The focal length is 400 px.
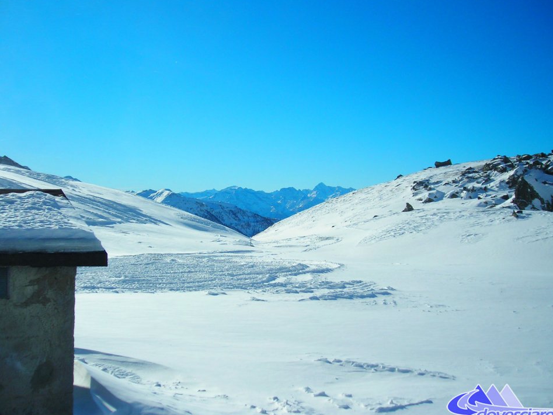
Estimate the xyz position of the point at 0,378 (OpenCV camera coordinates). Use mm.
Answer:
(-2329, 1444, 3362)

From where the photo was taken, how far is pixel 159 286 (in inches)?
551

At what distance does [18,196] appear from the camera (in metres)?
4.26

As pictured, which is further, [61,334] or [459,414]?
[459,414]

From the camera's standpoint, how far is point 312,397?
5044mm

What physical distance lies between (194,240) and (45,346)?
1146 inches

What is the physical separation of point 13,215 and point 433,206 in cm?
3594

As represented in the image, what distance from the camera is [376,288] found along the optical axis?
13.6 meters

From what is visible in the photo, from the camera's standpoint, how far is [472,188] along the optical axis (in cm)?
3704

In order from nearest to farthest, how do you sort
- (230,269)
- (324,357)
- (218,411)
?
(218,411) < (324,357) < (230,269)

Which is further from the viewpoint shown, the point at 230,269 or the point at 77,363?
the point at 230,269

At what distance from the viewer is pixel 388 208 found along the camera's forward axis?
4134 centimetres

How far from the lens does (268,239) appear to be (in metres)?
45.4

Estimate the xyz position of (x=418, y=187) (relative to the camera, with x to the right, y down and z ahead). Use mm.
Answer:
(17080, -2445, 47548)

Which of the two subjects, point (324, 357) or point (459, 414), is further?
point (324, 357)

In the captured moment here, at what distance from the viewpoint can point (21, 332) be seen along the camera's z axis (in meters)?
3.37

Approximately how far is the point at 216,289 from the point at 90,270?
6094 millimetres

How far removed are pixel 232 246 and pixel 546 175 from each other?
29496mm

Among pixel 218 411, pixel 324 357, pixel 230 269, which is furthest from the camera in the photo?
pixel 230 269

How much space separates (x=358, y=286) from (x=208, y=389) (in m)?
9.37

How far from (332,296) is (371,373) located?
630cm

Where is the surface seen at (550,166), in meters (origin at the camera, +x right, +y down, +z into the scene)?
(27.09, -4.03, 38.97)

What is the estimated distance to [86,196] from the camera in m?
42.1
